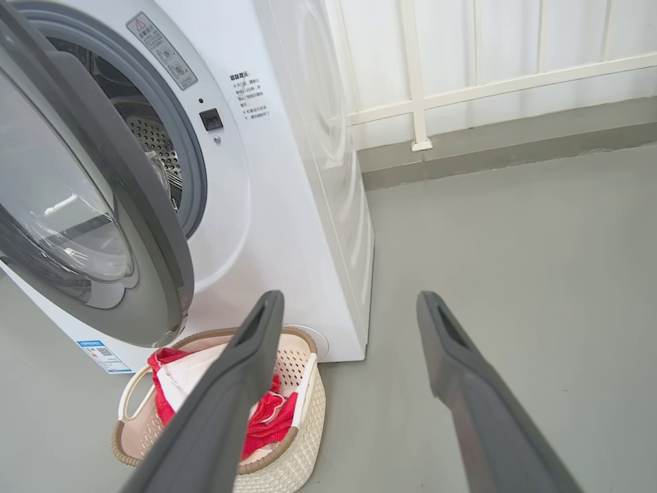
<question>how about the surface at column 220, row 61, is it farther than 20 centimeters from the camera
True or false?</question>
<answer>true</answer>
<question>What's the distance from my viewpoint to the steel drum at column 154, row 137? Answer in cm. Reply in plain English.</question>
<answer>The steel drum at column 154, row 137 lies at roughly 47.1 centimeters from the camera.</answer>
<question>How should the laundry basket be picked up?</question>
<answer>Grip it by its handles and keep it level.</answer>
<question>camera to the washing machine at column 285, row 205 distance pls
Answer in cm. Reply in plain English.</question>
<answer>The washing machine at column 285, row 205 has a depth from the camera of 45.0 centimeters.</answer>
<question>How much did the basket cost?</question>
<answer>I can't tell the basket's price from the photo.</answer>
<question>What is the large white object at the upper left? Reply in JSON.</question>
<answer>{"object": "front-loading washing machine"}</answer>
